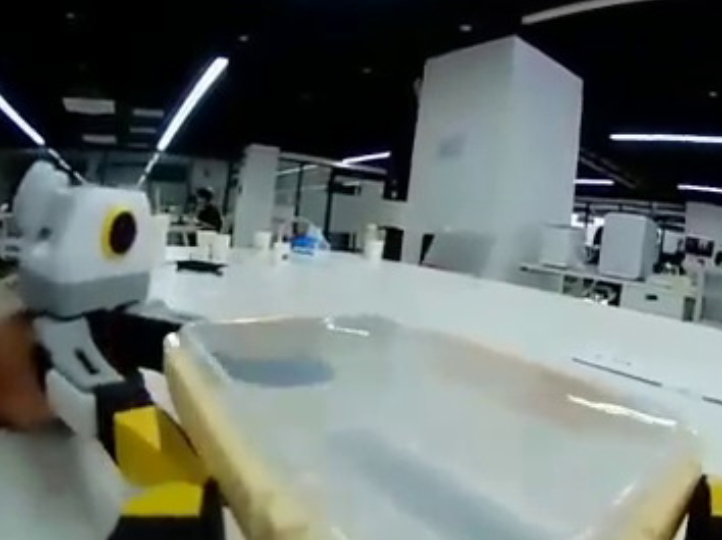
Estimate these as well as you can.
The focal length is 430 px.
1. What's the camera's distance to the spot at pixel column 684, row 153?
4.299 meters
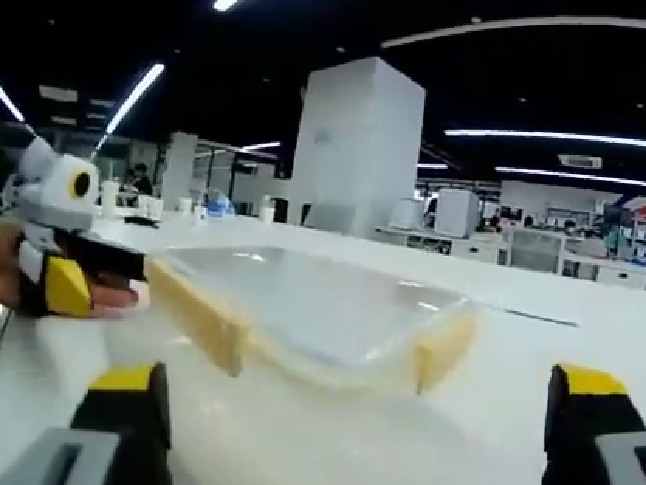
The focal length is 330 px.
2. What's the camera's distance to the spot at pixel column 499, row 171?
5.273 meters
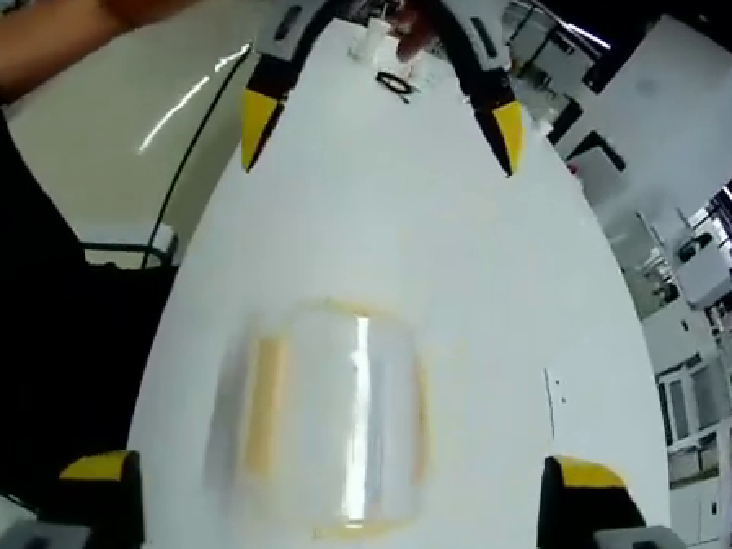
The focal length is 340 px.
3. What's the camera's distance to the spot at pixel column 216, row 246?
0.391 meters
